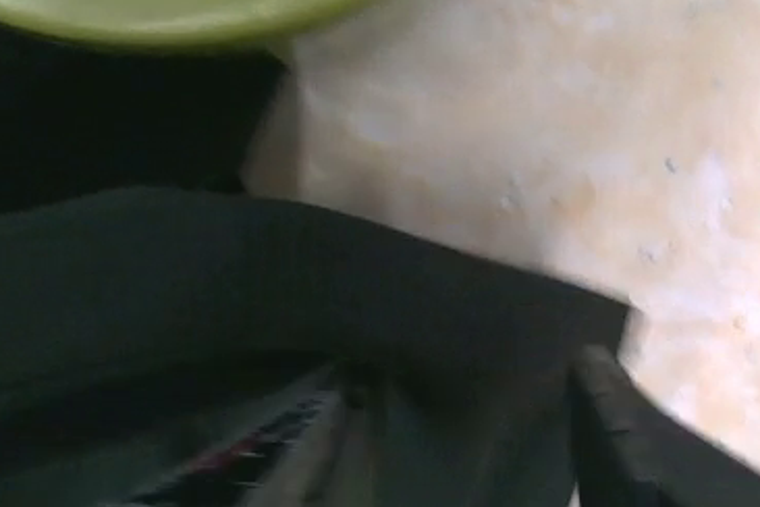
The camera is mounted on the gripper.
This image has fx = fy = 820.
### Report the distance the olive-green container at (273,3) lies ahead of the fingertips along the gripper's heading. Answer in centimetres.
3.0 cm

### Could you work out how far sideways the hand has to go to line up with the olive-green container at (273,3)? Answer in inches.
1.2 in to the left

